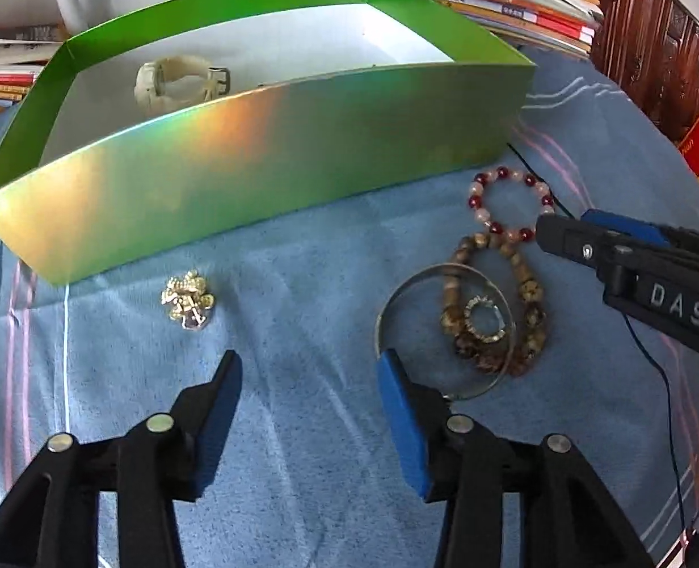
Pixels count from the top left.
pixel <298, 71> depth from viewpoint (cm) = 24.0
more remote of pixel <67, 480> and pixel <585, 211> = pixel <585, 211>
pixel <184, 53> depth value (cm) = 22.5
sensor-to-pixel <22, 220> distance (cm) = 9.5
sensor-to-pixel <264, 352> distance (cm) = 13.8
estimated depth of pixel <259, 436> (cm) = 12.2
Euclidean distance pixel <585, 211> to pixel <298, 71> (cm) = 23.6
